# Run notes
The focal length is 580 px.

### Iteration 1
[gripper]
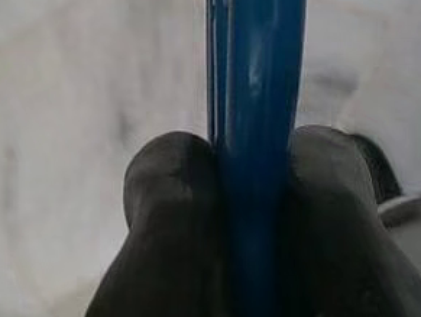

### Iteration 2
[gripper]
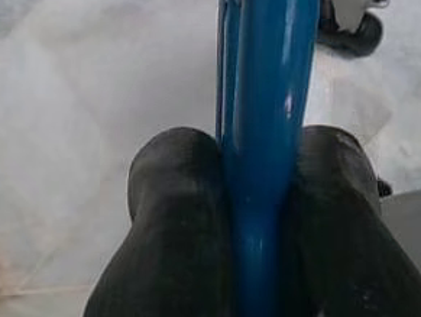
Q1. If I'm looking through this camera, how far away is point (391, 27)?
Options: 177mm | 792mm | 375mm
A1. 792mm

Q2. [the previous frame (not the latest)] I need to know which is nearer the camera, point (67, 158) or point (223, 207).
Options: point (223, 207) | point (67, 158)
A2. point (223, 207)

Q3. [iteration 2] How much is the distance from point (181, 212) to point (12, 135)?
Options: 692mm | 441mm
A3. 692mm

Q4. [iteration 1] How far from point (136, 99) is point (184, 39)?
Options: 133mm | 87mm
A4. 87mm

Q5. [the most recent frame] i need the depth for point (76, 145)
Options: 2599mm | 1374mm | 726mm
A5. 726mm

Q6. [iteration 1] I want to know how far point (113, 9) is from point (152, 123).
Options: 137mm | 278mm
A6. 137mm

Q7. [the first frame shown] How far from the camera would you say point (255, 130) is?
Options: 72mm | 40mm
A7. 72mm

